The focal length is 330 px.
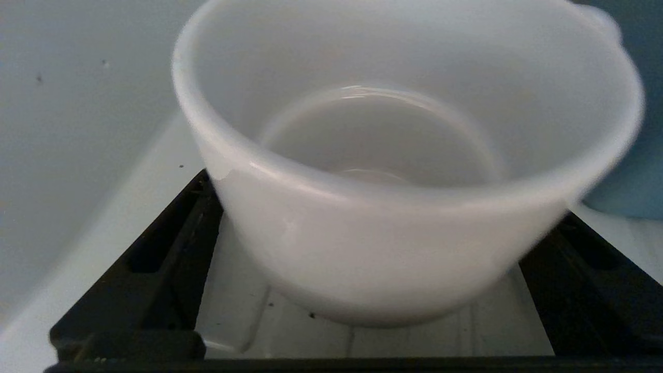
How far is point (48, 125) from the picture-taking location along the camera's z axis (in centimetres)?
14.4

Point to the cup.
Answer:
(403, 207)
